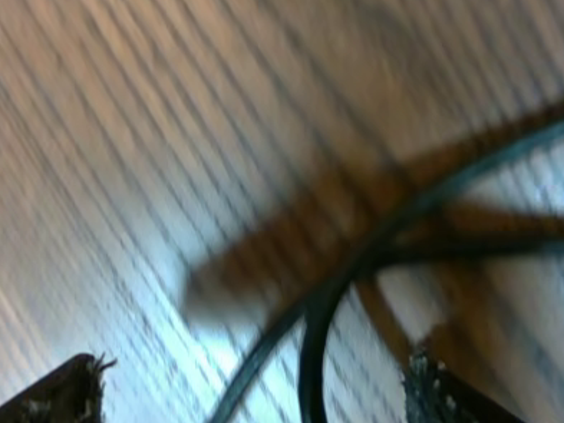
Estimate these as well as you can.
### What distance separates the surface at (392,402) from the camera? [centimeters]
Approximately 9.9 cm.

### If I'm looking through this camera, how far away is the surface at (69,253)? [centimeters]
Approximately 11.7 cm.

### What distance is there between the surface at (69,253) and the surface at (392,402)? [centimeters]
Approximately 8.5 cm.

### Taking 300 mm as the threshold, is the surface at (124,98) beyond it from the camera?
No.

